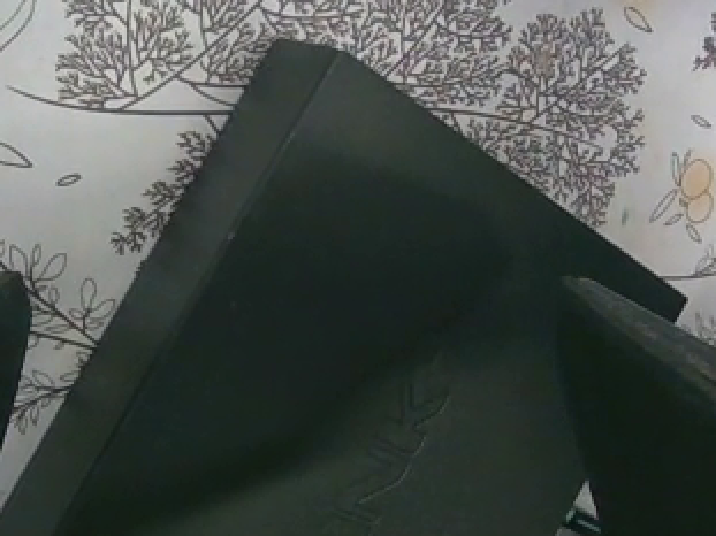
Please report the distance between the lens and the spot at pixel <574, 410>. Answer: Roughly 14.6cm
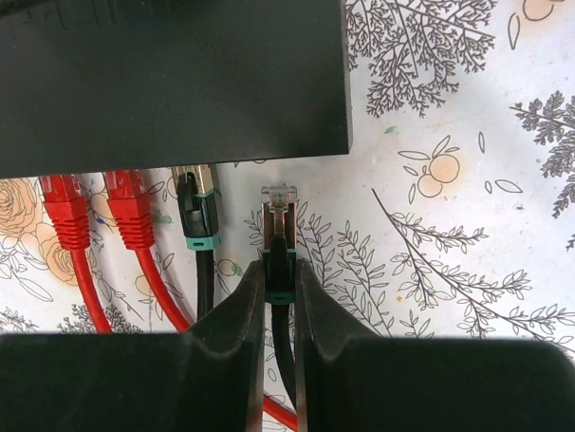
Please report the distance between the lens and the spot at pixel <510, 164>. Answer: Roughly 12.4cm
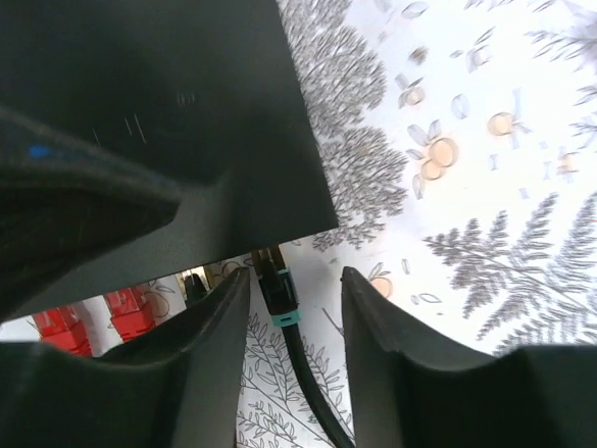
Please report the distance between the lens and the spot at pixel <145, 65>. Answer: Roughly 12.2cm
